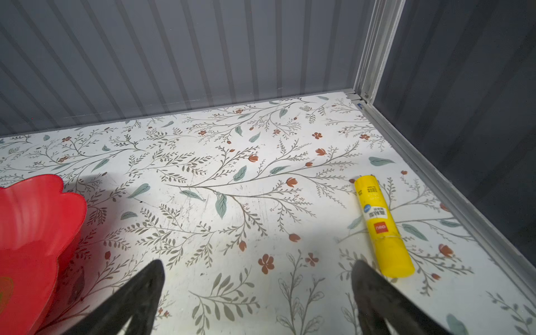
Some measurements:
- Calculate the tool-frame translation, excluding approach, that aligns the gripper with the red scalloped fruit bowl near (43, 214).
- 26.5 cm to the left / 7.1 cm down
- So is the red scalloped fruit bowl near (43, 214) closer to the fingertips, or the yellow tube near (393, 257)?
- The yellow tube
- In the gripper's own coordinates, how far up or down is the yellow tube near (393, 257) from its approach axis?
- 5.3 cm down
